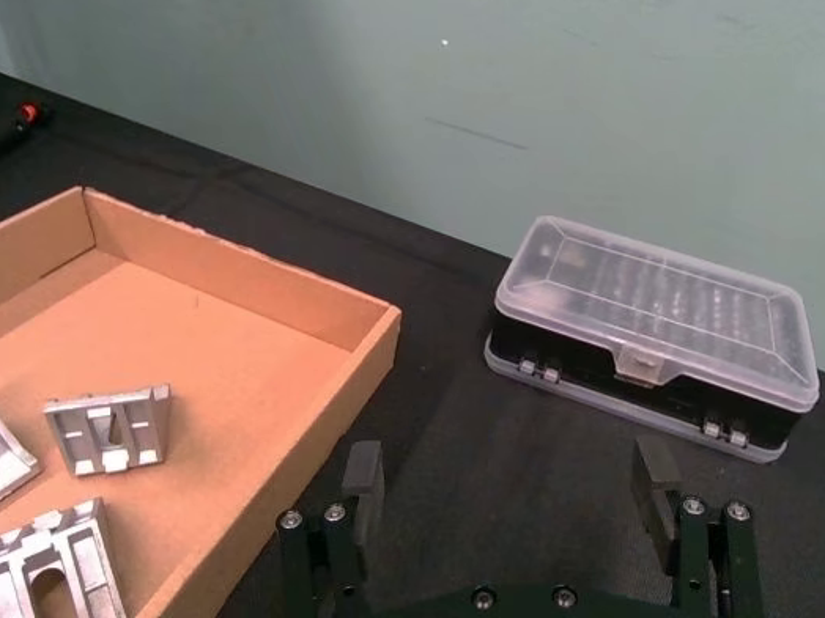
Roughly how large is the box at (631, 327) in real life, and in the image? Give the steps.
Actual span ≈ 15.4 cm
Opposite edges: (501, 284), (818, 389)
Span in the image = √((818 - 501)² + (389 - 284)²) = 334 px
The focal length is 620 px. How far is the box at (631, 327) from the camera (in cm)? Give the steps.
Distance from the camera = focal length × actual span / span in the image = 620 × 15.4 / 334 = 28.6 cm
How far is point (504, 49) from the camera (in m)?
0.633
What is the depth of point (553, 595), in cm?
10.6
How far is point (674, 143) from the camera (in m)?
0.608
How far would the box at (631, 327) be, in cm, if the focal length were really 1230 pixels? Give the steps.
Distance from the camera = focal length × actual span / span in the image = 1230 × 15.4 / 334 = 56.7 cm
